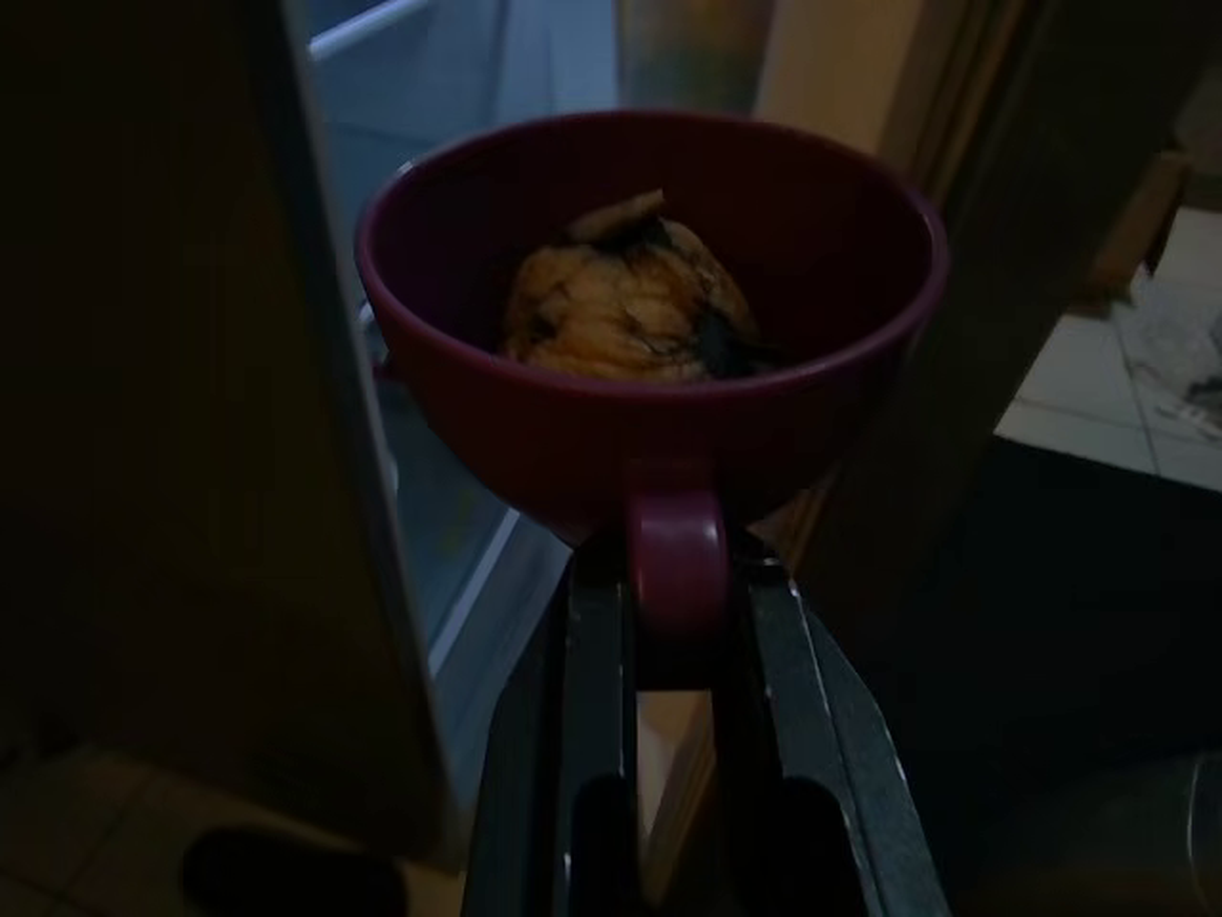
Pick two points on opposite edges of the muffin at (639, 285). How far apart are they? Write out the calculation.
Physical span ≈ 4.3 cm
Endpoints: (512, 285), (737, 285)
Span in pixels = 737 - 512 = 225 px
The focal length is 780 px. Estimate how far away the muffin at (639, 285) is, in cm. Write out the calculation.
Depth = focal length × physical span / span in pixels = 780 × 4.3 / 225 = 14.9 cm
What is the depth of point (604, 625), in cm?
8.3
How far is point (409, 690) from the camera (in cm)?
52.9
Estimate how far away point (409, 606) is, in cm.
49.1
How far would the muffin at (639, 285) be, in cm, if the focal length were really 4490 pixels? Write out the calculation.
Depth = focal length × physical span / span in pixels = 4490 × 4.3 / 225 = 85.8 cm
